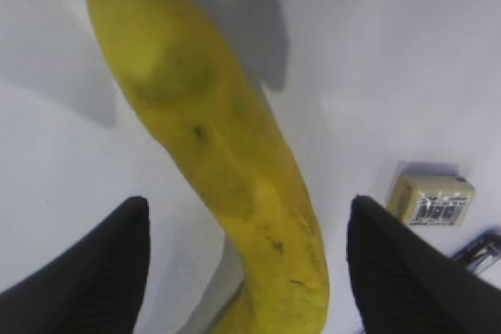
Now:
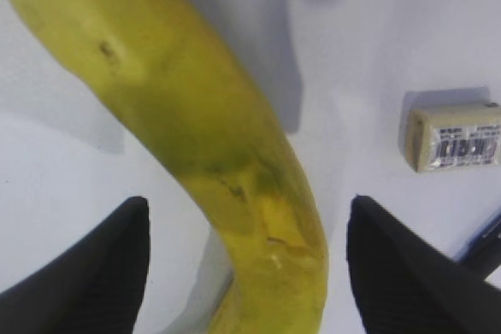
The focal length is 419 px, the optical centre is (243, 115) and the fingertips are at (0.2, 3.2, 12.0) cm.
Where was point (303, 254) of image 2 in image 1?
[316, 293]
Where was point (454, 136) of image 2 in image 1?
[431, 203]
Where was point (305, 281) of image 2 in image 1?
[313, 314]
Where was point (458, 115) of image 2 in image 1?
[436, 185]
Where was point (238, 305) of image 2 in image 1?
[247, 329]
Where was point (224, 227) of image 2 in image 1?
[258, 270]
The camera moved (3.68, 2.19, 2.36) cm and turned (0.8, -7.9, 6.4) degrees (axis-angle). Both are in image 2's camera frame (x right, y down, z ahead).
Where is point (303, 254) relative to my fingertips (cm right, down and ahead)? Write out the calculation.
Match in image 1: (316, 293)
Lens distortion: small
Without the rotation = (316, 293) rotated by (-0.8, 7.9, -6.4) degrees = (399, 294)
Disparity in x = 399 − 303 = 96 px
Pixels from centre = 399 − 243 = 156 px
Depth = (focal length × move right − pixels from centre × move ahead) / disparity = (419 × 3.68 − 156 × 2.36) / 96 = (1541.92 − 368.16) / 96 = 1173.76 / 96 = 12.2 cm
Right of the camera = (x − centre x) × depth / focal length = (303 − 243) × 12.2 / 419 = 1.7 cm
Down from the camera = (y − centre y) × depth / focal length = (254 − 115) × 12.2 / 419 = 4.0 cm
Offset = (right, down, depth) − fingertips = (1.7, 4.0, 12.2) − (0.2, 3.2, 12.0) = (1.5, 0.8, 0.2) cm
If I closed now, would that point be between the fingertips? yes
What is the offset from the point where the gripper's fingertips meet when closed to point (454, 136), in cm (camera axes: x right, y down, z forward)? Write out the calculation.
Match in image 1: (431, 203)
Lens distortion: small
Without the rotation = (431, 203) rotated by (-0.8, 7.9, -6.4) degrees = (516, 190)
Disparity in x = 516 − 454 = 62 px
Pixels from centre = 516 − 243 = 273 px
Depth = (focal length × move right − pixels from centre × move ahead) / disparity = (419 × 3.68 − 273 × 2.36) / 62 = (1541.92 − 644.28) / 62 = 897.64 / 62 = 14.5 cm
Right of the camera = (x − centre x) × depth / focal length = (454 − 243) × 14.5 / 419 = 7.3 cm
Down from the camera = (y − centre y) × depth / focal length = (136 − 115) × 14.5 / 419 = 0.7 cm
Offset = (right, down, depth) − fingertips = (7.3, 0.7, 14.5) − (0.2, 3.2, 12.0) = (7.1, -2.5, 2.5) cm
If I closed now, would that point be between the fingertips? no
